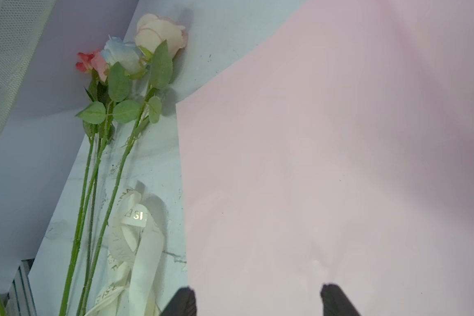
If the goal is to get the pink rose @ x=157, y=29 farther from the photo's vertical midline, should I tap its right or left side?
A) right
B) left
A
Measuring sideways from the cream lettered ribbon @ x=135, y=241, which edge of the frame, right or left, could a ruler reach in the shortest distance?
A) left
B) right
A
